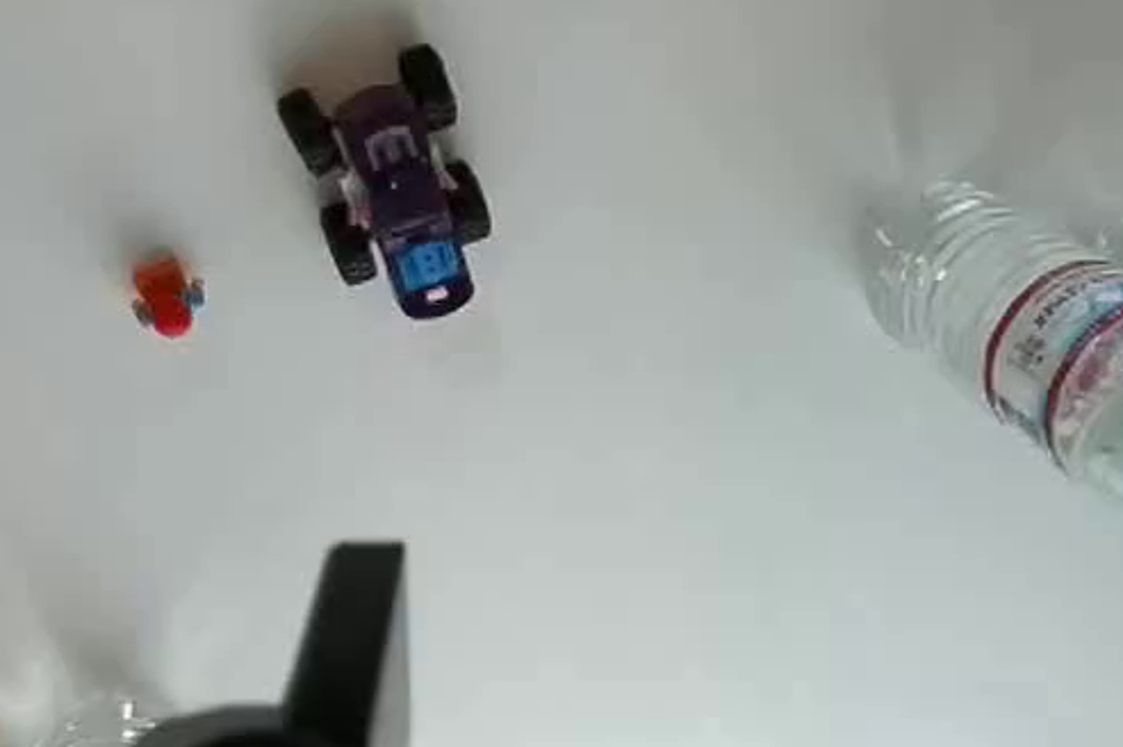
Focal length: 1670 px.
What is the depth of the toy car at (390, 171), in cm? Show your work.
Physical size ≈ 7.4 cm
Endpoints: (361, 90), (443, 315)
Size in the image = √((443 − 361)² + (315 − 90)²) = 239 px
Distance = focal length × physical size / size in the image = 1670 × 7.4 / 239 = 51.7 cm
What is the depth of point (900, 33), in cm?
58.6
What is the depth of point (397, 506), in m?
0.608
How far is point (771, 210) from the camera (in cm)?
60.1
